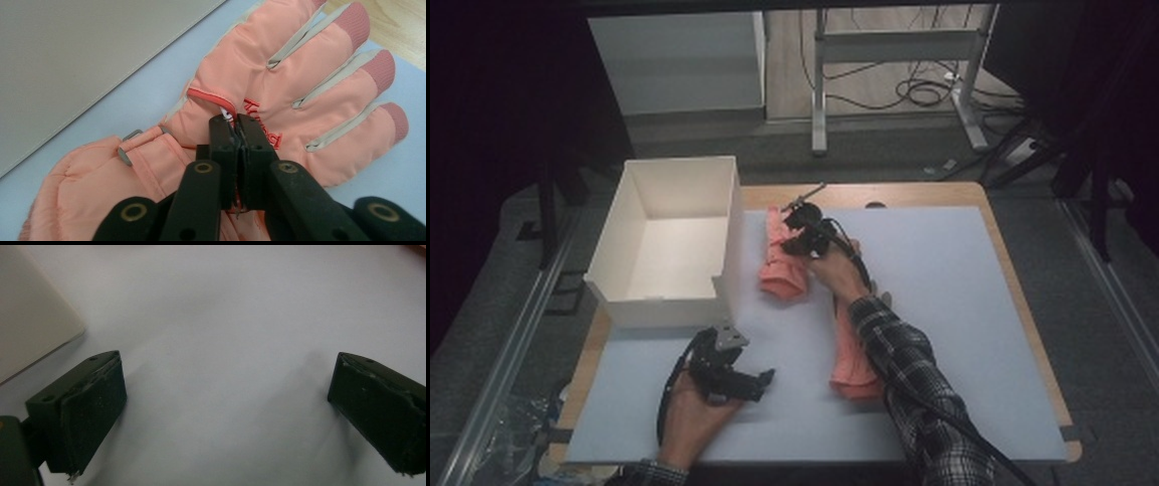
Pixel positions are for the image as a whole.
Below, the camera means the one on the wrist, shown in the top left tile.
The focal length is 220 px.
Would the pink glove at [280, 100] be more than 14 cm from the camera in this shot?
nope
